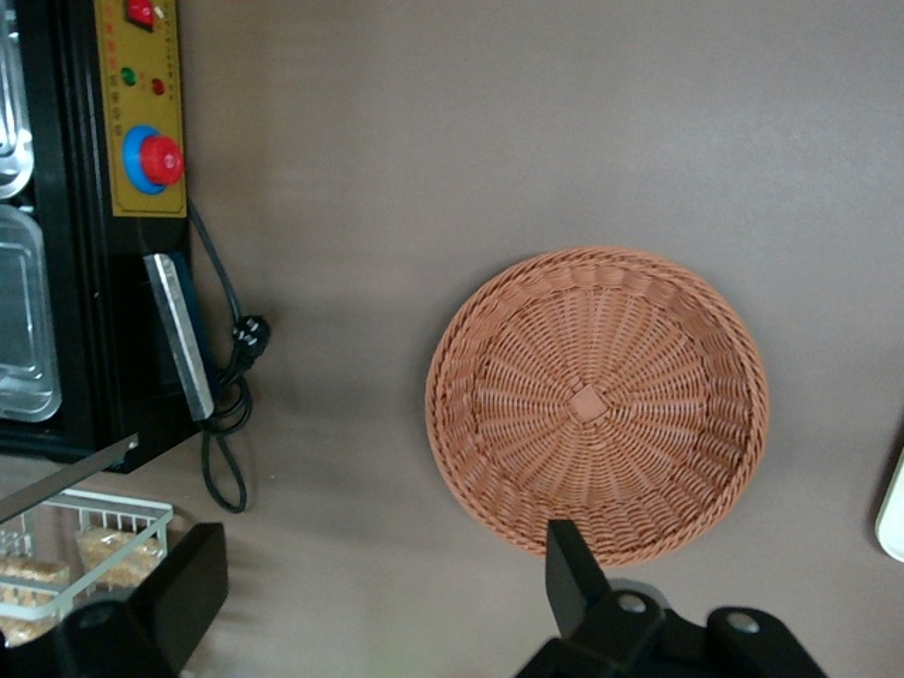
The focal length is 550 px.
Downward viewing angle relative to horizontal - 75 deg
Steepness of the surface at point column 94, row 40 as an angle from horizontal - 88 deg
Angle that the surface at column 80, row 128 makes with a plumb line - 37 deg
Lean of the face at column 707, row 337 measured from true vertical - 31 deg
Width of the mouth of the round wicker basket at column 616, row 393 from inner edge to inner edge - 27.3 cm
